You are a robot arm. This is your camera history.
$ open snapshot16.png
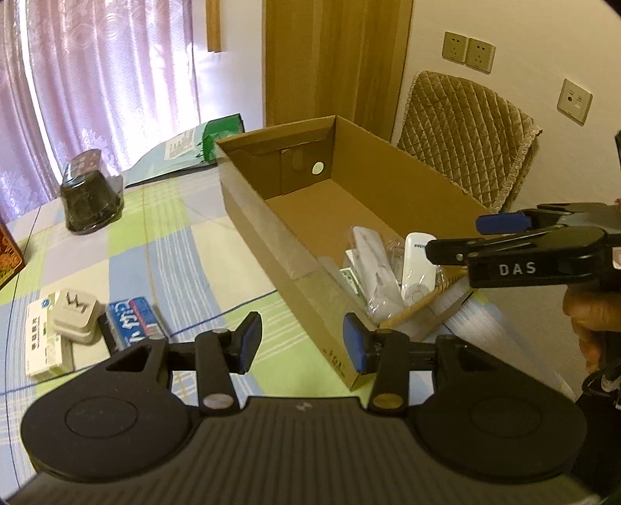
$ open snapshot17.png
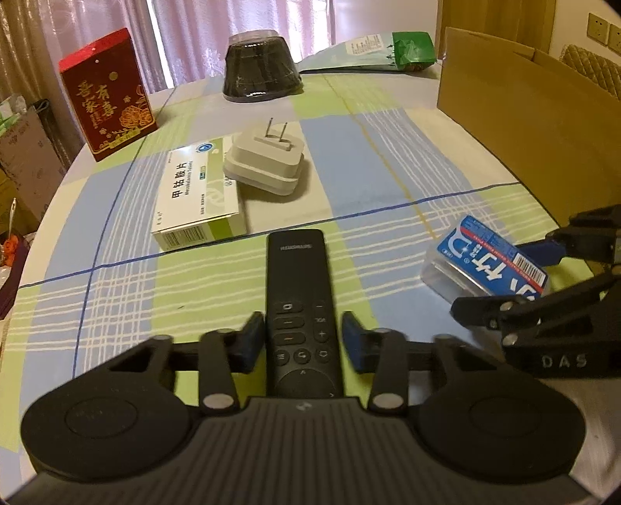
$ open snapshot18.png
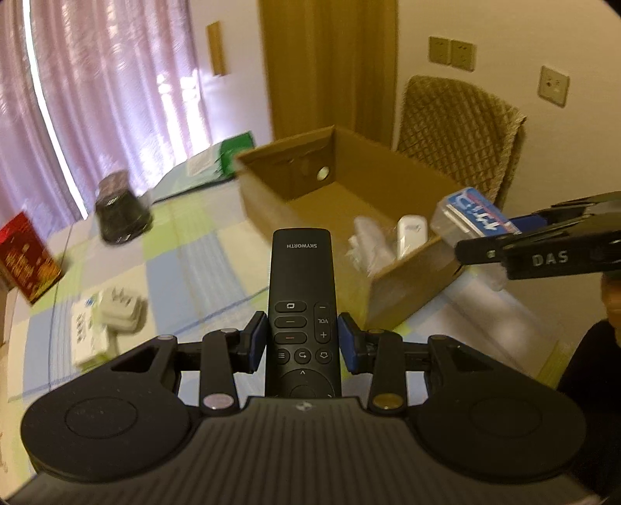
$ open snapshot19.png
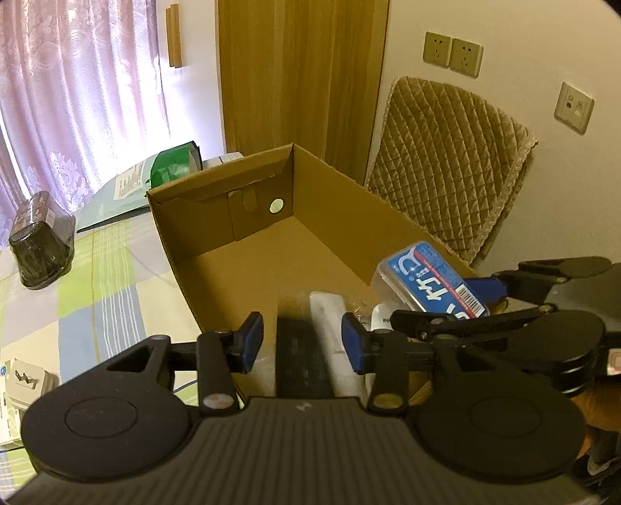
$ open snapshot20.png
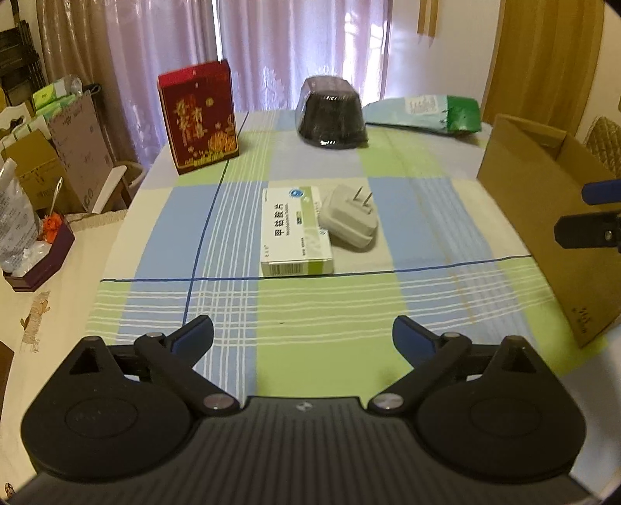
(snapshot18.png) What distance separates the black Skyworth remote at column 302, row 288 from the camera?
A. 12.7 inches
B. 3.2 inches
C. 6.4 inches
C. 6.4 inches
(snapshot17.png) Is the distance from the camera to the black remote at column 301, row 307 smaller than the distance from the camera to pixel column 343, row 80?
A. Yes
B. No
A. Yes
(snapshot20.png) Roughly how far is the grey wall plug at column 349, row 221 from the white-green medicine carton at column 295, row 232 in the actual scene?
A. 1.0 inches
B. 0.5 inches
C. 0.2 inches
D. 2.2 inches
D. 2.2 inches
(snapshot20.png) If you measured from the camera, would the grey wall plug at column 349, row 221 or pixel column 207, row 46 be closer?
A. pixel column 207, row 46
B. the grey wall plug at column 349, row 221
B. the grey wall plug at column 349, row 221
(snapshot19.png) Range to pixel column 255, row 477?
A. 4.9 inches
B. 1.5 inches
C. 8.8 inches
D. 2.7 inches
B. 1.5 inches
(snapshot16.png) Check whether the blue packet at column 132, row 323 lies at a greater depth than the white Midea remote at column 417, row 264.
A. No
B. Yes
A. No
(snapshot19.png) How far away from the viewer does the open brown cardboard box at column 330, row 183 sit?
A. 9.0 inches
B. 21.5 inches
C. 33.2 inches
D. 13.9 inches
D. 13.9 inches
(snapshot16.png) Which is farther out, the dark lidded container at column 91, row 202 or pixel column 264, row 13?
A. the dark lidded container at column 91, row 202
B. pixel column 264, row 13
B. pixel column 264, row 13
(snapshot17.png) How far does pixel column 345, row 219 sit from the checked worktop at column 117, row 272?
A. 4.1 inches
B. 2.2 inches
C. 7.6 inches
C. 7.6 inches
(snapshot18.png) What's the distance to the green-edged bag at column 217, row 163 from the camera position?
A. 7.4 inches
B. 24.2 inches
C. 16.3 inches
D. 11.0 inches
B. 24.2 inches
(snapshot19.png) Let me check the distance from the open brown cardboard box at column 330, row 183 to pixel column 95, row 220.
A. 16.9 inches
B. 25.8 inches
A. 16.9 inches
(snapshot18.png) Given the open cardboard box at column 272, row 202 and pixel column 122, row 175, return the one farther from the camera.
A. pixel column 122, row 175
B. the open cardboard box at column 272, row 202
A. pixel column 122, row 175
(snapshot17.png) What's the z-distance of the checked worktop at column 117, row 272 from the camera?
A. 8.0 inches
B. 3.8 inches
A. 8.0 inches
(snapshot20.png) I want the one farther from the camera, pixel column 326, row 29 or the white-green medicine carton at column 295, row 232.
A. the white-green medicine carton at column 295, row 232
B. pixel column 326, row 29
B. pixel column 326, row 29
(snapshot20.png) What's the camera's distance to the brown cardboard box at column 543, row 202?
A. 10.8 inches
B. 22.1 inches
A. 10.8 inches
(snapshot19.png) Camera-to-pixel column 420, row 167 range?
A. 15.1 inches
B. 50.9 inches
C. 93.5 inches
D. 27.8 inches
D. 27.8 inches
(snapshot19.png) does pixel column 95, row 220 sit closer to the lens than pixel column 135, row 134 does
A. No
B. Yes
B. Yes
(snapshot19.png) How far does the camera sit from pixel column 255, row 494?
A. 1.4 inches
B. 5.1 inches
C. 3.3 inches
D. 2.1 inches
A. 1.4 inches
